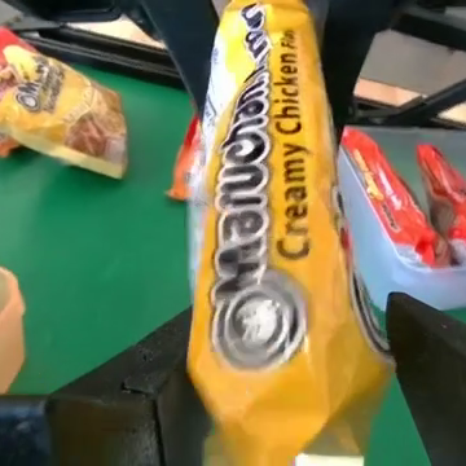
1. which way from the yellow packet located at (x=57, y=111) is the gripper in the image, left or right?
right
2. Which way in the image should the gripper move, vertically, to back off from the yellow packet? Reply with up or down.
down
